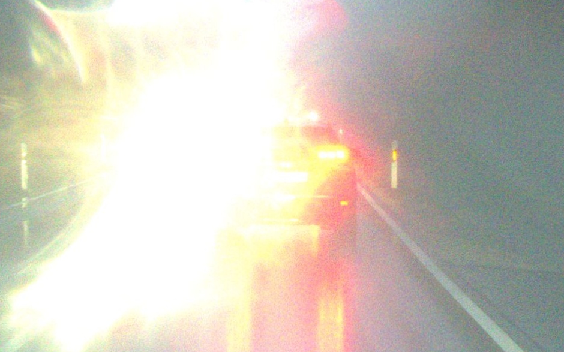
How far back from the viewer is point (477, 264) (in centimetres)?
2376

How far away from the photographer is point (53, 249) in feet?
150

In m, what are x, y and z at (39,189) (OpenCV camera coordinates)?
(-5.37, 0.30, 45.60)

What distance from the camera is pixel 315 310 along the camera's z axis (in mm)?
24022

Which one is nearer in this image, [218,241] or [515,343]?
[515,343]

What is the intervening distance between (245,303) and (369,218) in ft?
5.74

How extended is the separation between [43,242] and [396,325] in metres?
22.7

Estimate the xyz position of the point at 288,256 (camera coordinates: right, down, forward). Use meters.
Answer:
(0.07, 0.94, 24.03)

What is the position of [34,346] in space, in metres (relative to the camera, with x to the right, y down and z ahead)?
(-1.67, 1.15, 13.96)

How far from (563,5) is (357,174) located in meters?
38.7

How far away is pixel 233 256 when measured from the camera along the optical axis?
24.0 metres

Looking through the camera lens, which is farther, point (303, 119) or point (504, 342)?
point (303, 119)

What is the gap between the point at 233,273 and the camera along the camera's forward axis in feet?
78.5

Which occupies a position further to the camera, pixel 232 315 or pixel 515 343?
pixel 232 315

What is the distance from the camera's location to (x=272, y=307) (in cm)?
2393

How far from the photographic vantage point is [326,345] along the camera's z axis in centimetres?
2406

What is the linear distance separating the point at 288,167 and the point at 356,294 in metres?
1.68

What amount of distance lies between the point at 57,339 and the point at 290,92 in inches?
384

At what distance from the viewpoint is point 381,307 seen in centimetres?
2410

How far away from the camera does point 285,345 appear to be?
23992 millimetres

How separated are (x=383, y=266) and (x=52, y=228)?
22819mm
